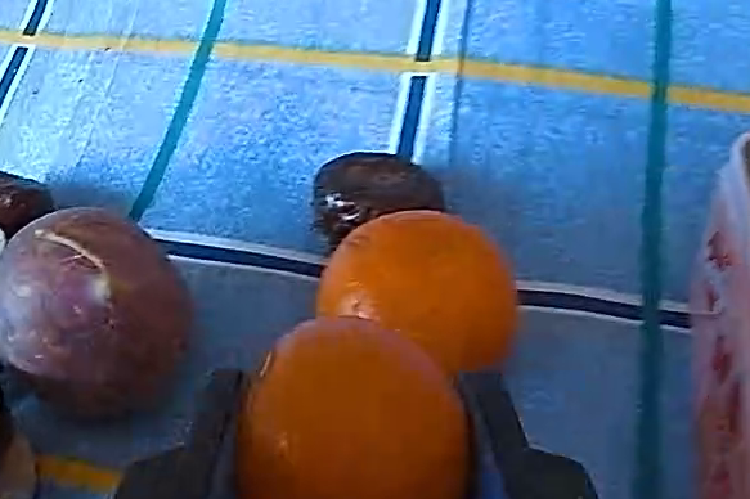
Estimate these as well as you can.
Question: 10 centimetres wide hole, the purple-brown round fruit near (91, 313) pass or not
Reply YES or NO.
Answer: YES

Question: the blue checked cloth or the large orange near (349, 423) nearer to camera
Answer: The large orange

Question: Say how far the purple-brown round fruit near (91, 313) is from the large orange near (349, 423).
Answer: Approximately 8.3 centimetres

